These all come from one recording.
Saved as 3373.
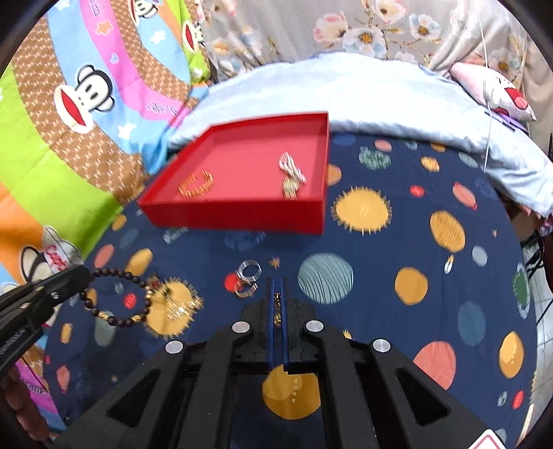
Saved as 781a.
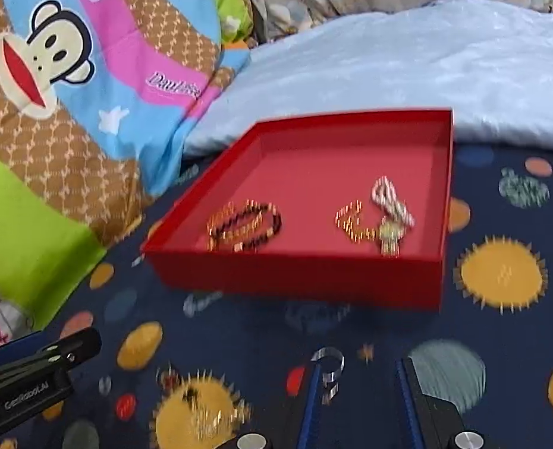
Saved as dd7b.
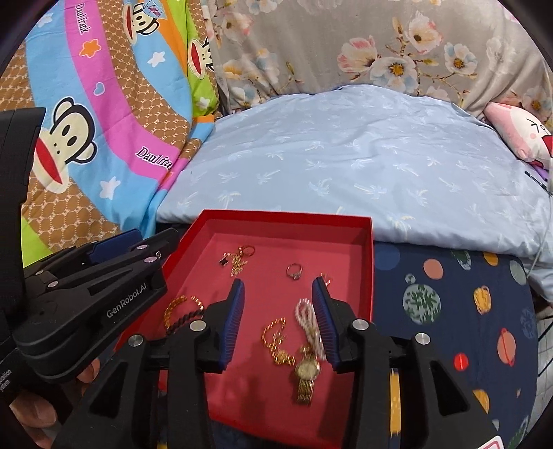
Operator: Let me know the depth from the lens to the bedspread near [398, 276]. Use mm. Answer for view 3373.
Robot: 170 millimeters.
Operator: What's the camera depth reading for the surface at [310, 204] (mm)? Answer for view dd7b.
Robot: 299 millimeters.
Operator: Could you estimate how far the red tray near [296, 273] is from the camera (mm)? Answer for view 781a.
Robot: 243 millimeters.
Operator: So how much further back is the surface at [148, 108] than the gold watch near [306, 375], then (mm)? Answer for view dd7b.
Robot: 302 millimeters.
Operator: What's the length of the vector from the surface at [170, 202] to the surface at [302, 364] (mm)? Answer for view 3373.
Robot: 223 millimeters.
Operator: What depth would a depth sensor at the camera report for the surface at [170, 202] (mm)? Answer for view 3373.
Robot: 226 millimeters.
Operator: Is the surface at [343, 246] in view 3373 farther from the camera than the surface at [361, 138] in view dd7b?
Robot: No.
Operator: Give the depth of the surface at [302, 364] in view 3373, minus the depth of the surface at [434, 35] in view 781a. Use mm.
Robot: -693 millimeters.
